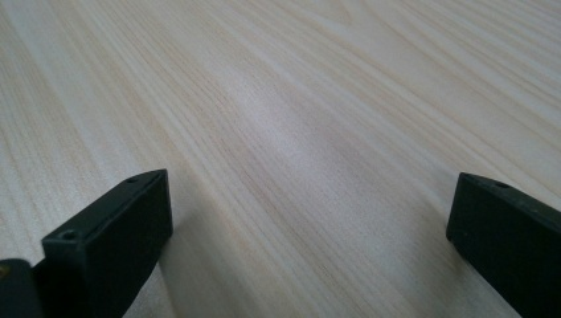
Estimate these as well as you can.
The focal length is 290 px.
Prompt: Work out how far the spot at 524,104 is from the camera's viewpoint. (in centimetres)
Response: 12.0 centimetres

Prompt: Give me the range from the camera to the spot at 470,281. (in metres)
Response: 0.089 metres

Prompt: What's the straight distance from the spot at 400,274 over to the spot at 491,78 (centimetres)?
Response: 9.9 centimetres

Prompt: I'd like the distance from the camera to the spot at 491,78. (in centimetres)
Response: 12.7 centimetres

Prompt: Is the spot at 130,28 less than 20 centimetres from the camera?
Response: yep

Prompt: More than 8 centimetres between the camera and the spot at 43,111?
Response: yep

